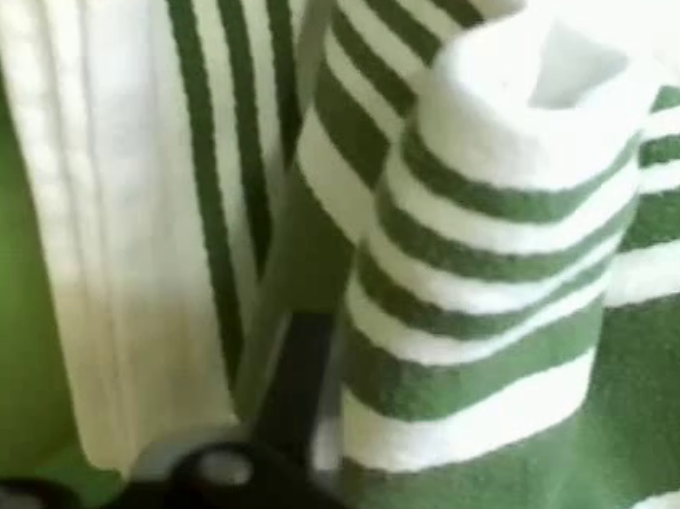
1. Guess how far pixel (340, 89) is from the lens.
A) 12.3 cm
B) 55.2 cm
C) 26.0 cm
C) 26.0 cm
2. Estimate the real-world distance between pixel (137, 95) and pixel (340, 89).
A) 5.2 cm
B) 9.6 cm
A) 5.2 cm
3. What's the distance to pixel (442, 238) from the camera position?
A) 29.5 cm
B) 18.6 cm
B) 18.6 cm
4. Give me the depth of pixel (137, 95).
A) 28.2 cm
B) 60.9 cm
A) 28.2 cm
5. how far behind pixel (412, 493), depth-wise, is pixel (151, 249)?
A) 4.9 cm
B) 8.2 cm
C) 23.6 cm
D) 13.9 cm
B) 8.2 cm
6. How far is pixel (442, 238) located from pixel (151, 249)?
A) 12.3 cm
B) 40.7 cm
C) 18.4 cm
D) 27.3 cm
A) 12.3 cm
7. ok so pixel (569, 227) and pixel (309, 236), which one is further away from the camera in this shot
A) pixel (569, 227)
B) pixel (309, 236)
B) pixel (309, 236)
